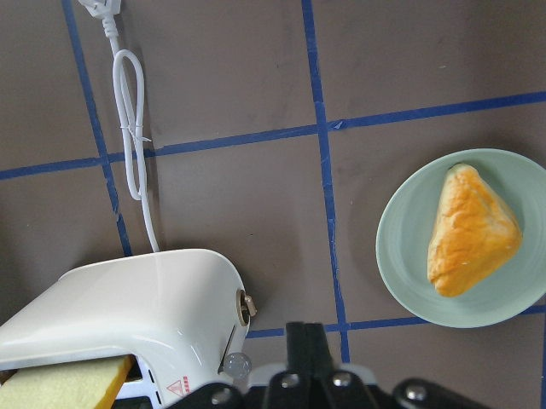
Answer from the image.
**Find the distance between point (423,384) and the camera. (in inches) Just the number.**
4.2

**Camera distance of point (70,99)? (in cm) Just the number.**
43.1

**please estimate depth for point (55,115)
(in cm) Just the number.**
43.7

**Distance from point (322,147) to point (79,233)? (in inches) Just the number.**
12.1

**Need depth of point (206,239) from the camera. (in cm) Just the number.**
46.2

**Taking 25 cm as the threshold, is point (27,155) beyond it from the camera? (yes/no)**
yes

